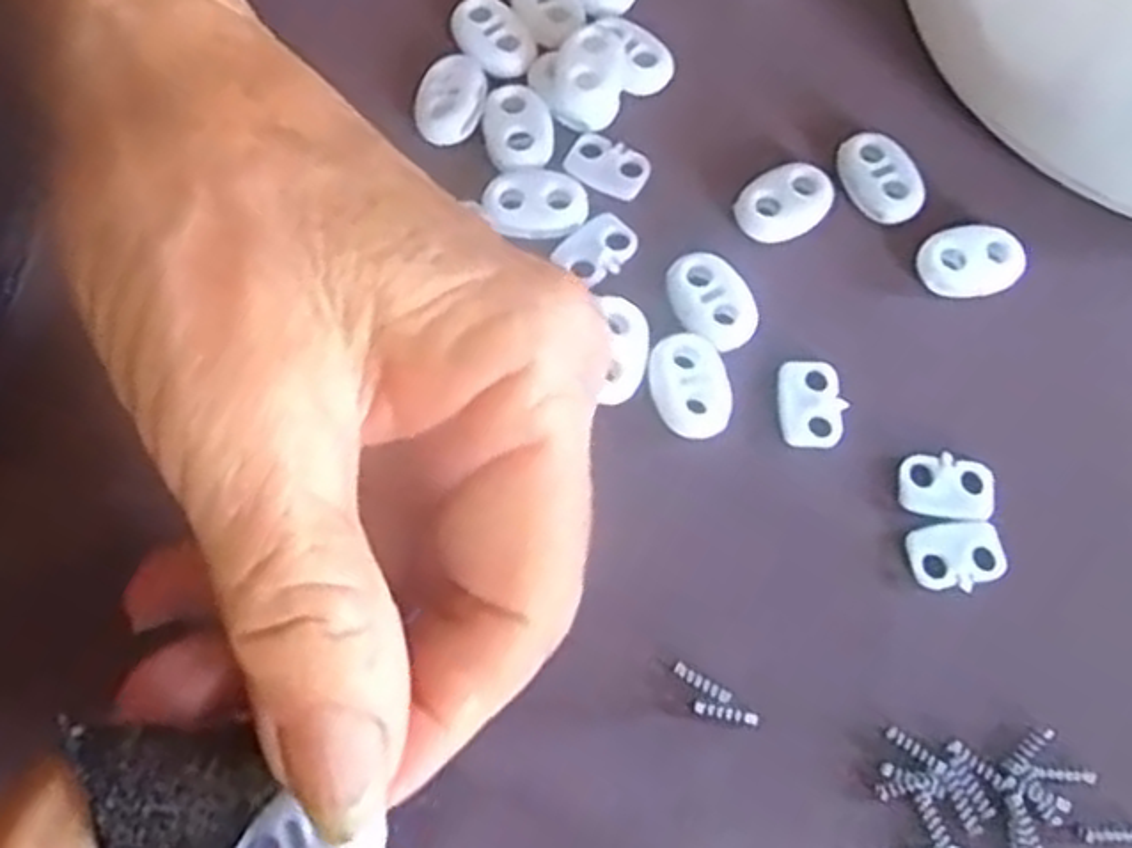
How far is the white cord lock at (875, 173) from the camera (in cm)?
24.6
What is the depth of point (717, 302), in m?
0.232
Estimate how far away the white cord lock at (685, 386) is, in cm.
22.6
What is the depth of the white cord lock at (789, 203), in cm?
24.3
